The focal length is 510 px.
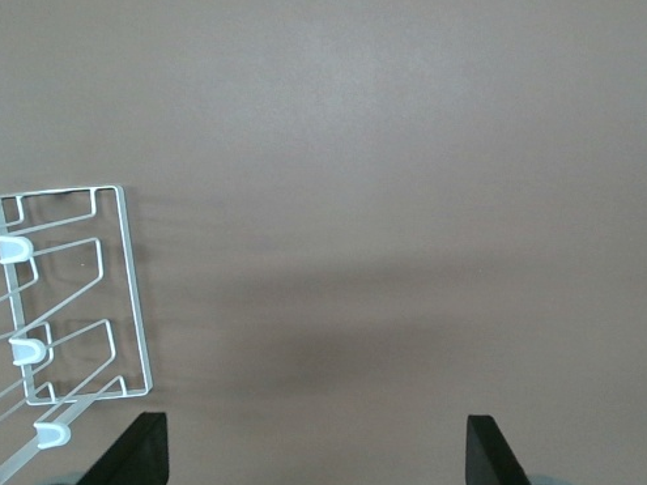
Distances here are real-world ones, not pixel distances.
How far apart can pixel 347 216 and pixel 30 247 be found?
0.280 metres

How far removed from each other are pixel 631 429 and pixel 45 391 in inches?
25.60

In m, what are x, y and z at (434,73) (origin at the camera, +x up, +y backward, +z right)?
(0.168, -0.496, 0.111)

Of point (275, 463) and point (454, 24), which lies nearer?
point (454, 24)

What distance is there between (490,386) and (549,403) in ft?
0.228

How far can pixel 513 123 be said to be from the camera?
0.500 metres

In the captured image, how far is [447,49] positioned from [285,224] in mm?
240

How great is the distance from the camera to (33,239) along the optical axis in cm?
54.4

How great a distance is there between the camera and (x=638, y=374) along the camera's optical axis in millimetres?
538

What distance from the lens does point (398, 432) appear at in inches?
22.14

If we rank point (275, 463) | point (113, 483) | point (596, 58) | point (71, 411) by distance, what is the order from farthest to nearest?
point (275, 463) → point (71, 411) → point (596, 58) → point (113, 483)

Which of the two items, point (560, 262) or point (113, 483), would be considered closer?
point (113, 483)

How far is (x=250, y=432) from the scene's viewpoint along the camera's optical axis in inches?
22.48

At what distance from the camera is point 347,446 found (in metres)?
0.568

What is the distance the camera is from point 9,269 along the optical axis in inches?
21.58

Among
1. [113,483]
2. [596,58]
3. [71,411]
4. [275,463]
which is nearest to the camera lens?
[113,483]

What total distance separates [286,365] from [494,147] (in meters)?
0.318

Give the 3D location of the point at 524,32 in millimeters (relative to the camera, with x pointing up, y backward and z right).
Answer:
(209, -484, 199)

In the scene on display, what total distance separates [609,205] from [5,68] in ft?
2.069

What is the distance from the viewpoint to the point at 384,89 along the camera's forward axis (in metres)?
0.501

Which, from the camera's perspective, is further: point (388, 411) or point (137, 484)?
point (388, 411)

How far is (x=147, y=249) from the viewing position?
542mm

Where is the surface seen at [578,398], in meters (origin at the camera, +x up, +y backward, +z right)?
(-0.172, -0.545, 0.281)
